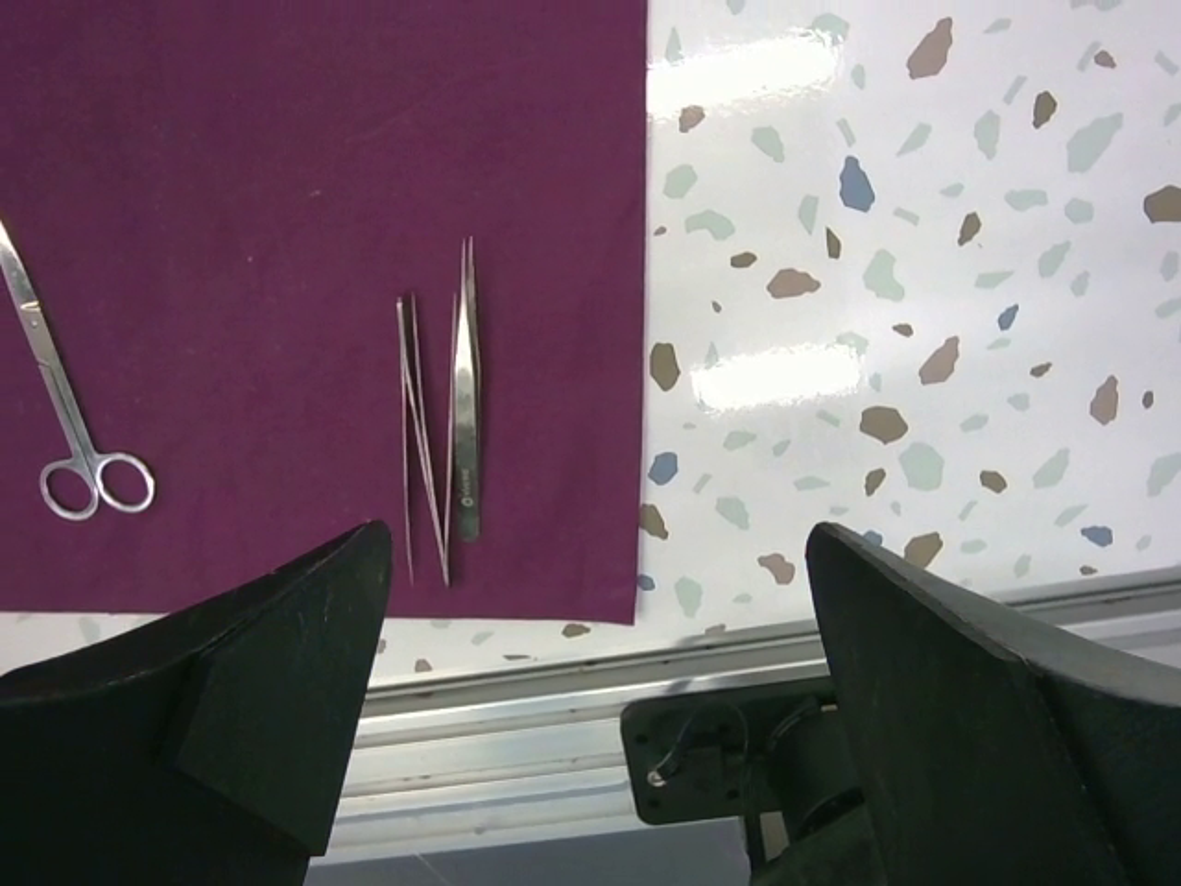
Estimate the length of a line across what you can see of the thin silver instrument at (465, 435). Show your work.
True size ≈ 13.1 cm
Edge pixels: (465, 240), (465, 541)
Apparent size = 541 - 240 = 301 px
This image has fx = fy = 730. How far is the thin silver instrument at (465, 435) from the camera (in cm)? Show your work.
Depth = focal length · true size / apparent size = 730 · 13.1 / 301 = 31.8 cm
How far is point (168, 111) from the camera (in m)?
0.28
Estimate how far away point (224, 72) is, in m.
0.27
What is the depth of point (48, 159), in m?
0.28
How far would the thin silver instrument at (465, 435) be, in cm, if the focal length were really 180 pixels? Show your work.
Depth = focal length · true size / apparent size = 180 · 13.1 / 301 = 7.8 cm
